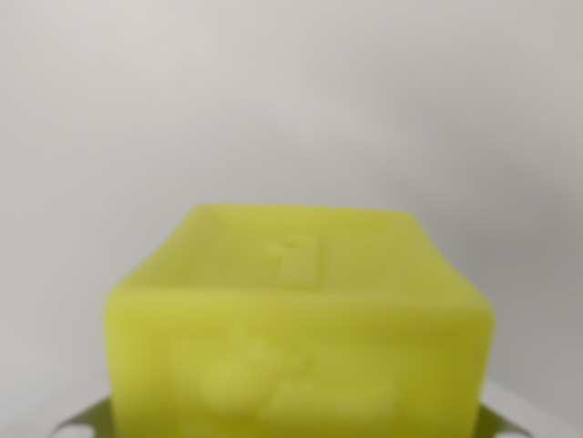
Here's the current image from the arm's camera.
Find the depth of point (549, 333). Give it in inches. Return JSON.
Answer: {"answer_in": 13.0}
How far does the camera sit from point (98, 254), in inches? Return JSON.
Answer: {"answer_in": 12.7}
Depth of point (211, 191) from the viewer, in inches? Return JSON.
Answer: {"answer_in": 12.2}
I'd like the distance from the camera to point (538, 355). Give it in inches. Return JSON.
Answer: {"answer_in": 13.2}
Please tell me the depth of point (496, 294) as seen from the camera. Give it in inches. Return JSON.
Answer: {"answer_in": 12.7}
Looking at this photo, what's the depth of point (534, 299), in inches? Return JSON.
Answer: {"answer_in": 12.8}
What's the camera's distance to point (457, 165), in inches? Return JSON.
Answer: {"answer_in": 11.9}
